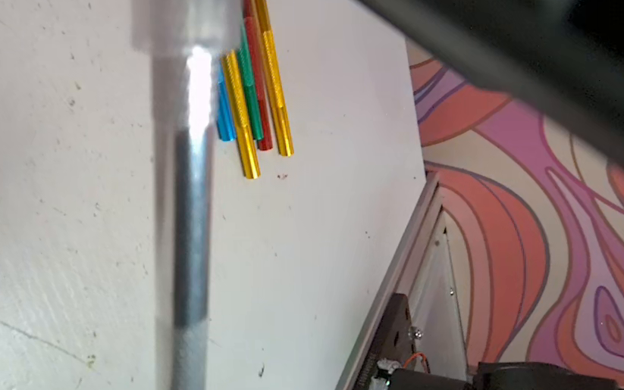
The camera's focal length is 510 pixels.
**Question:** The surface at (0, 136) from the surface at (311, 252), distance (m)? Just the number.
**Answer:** 0.224

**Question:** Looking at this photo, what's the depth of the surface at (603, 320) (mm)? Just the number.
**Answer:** 672

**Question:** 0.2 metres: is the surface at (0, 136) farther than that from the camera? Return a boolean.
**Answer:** False

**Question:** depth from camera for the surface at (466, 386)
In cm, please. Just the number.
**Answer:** 39.6

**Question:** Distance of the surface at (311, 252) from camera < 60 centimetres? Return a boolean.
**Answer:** True

